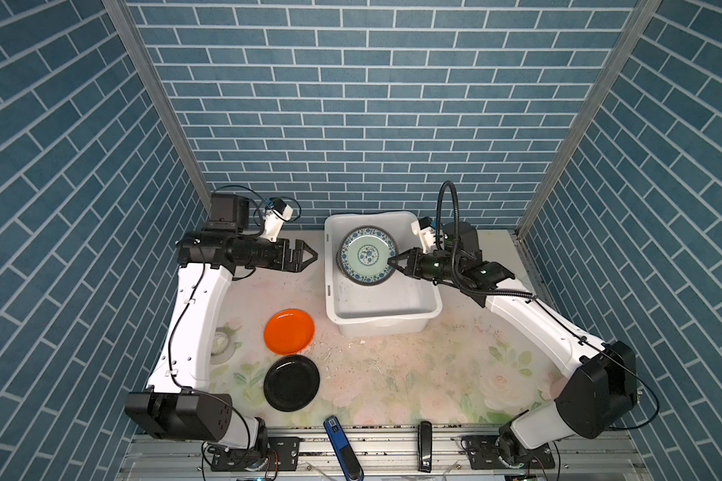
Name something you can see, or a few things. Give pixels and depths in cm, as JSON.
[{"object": "aluminium rail frame", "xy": [595, 474], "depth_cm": 76.8}, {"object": "black plate", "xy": [292, 381], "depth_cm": 85.6}, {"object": "black handheld device", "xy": [424, 428], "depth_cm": 75.5}, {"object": "blue handheld tool", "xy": [353, 473], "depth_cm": 67.7}]
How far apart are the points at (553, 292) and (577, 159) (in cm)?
44.1
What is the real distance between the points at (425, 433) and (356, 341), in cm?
30.6
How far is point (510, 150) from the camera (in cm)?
100.7
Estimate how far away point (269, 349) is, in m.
0.92
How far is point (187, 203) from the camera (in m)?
1.03
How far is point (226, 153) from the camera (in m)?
1.01
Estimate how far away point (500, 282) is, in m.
0.57
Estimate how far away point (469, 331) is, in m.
0.96
